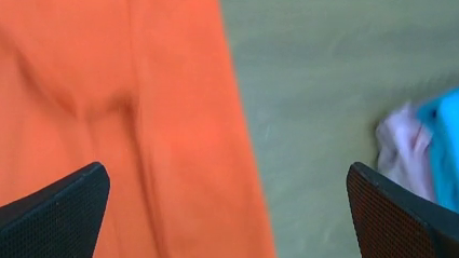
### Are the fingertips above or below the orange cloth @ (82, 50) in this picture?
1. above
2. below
2.

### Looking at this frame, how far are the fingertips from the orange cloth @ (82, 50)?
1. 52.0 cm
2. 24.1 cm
2.

